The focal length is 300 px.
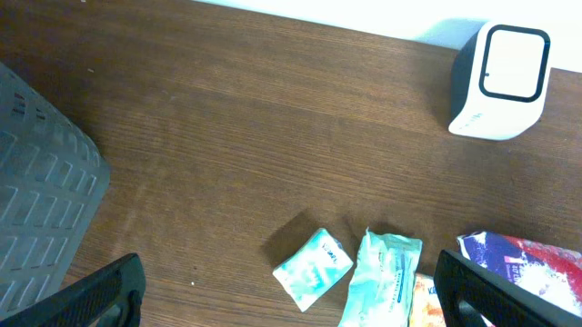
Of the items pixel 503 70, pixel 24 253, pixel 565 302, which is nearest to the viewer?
pixel 24 253

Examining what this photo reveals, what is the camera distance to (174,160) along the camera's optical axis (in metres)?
0.379

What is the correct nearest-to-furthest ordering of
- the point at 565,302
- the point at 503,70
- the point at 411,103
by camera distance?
the point at 565,302 → the point at 503,70 → the point at 411,103

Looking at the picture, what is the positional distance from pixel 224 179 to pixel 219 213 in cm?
4.3

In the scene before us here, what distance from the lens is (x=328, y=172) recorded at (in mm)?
381

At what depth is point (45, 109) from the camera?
0.252m

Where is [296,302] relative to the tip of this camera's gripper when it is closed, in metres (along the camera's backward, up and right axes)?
(-0.214, -0.111, 0.006)

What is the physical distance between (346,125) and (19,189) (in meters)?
0.341

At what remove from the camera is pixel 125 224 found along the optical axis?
353 millimetres

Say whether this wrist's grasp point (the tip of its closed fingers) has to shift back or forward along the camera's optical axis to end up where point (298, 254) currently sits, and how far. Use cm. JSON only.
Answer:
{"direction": "forward", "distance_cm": 22.4}

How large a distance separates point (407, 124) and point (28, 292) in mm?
457

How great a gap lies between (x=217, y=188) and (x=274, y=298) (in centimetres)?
14.7

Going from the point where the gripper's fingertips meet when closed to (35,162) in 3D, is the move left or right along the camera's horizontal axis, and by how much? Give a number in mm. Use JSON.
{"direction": "left", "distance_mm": 203}

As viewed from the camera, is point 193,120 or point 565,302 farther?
point 193,120

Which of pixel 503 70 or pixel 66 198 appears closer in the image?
pixel 66 198

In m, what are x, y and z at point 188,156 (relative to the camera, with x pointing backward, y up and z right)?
(-0.381, 0.010, -0.133)

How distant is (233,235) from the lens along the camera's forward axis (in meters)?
0.354

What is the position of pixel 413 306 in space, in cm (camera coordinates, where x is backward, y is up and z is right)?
(-30.8, -15.0, 12.8)

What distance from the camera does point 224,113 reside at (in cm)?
40.1

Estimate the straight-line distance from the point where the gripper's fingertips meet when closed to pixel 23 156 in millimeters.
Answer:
241

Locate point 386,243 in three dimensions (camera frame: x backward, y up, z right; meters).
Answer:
(-0.323, -0.087, 0.105)

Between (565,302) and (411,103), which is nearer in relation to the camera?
(565,302)

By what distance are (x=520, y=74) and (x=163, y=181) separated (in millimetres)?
452

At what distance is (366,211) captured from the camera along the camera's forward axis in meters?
0.367

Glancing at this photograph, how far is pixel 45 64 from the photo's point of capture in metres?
0.414

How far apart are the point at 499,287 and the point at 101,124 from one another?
44.8cm

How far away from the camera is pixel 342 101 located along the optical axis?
0.412 metres
